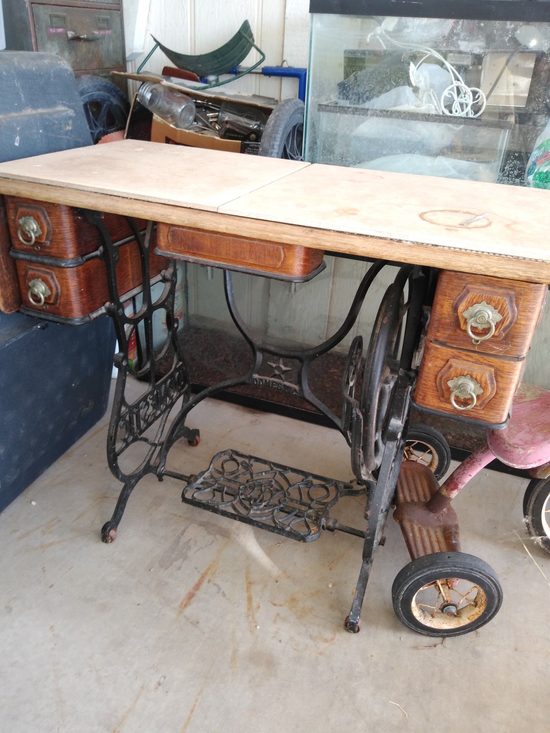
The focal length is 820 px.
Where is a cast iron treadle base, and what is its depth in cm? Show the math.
Location: (268, 494)
Edge pixels: (188, 484), (363, 493)
Span in the image = sqrt((363 - 188)**2 + (493 - 484)**2) = 175 px
Real span ~ 38.3 cm
Depth = focal length * real span / span in the image = 820 * 38.3 / 175 = 179.5 cm
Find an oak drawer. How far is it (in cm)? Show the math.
Location: (240, 252)
Edge pixels: (158, 239), (323, 267)
Span in the image = sqrt((323 - 158)**2 + (267 - 239)**2) = 167 px
Real span ~ 28.6 cm
Depth = focal length * real span / span in the image = 820 * 28.6 / 167 = 140.4 cm
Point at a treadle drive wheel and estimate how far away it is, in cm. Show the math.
Location: (380, 374)
Edge pixels: (367, 470), (394, 282)
Span in the image = sqrt((394 - 367)**2 + (470 - 282)**2) = 190 px
Real span ~ 33.7 cm
Depth = focal length * real span / span in the image = 820 * 33.7 / 190 = 145.4 cm
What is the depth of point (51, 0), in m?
2.095
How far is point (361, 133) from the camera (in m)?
2.018
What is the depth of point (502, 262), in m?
1.230
